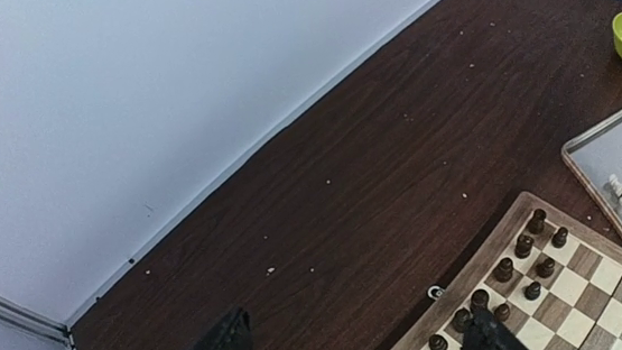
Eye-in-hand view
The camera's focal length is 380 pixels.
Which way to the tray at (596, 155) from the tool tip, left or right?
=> For the tray at (596, 155), it's right.
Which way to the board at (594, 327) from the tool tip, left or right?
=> For the board at (594, 327), it's right.
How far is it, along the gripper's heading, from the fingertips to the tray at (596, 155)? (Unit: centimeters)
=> 29.7cm from the fingertips.
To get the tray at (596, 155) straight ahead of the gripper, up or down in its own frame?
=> Move the gripper down.
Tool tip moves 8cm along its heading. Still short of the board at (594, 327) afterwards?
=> Yes.
